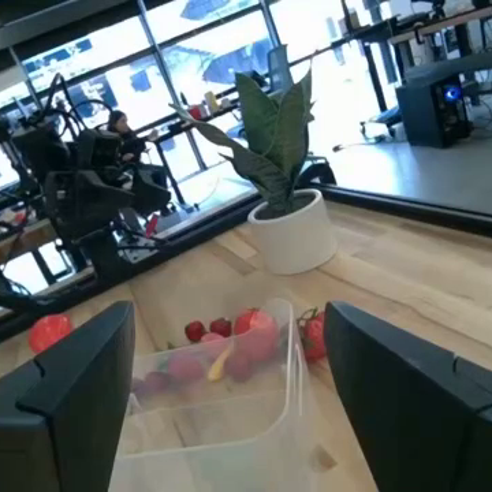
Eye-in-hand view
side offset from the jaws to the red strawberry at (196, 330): left: 1.3 centimetres
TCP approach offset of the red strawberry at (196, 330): 32.8 centimetres
